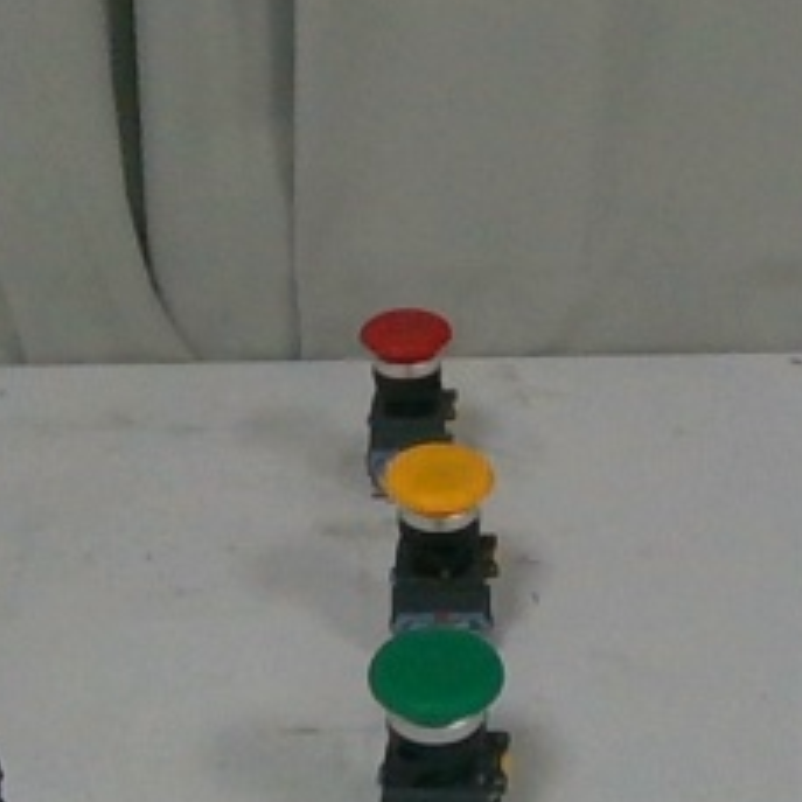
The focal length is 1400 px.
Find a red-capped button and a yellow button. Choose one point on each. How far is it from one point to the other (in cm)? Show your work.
Red-capped button: at (404, 334), depth ~ 57.4 cm
Yellow button: at (436, 481), depth ~ 47.9 cm
Gap across the image ~ 5.8 cm
Depth gap = 57.4 - 47.9 = 9.5 cm
Distance = sqrt(gap across the image**2 + depth gap**2) = sqrt(5.8**2 + 9.5**2) = 11.1 cm
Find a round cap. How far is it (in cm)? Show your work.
Position in the image: (436, 681)
Edges: (369, 677), (502, 677)
Span in the image = 502 - 369 = 133 px
True span ~ 3.8 cm
Distance from the camera = focal length * true span / span in the image = 1400 * 3.8 / 133 = 40.0 cm
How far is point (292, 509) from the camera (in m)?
0.60
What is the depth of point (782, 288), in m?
0.68
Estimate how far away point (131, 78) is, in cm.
62.2
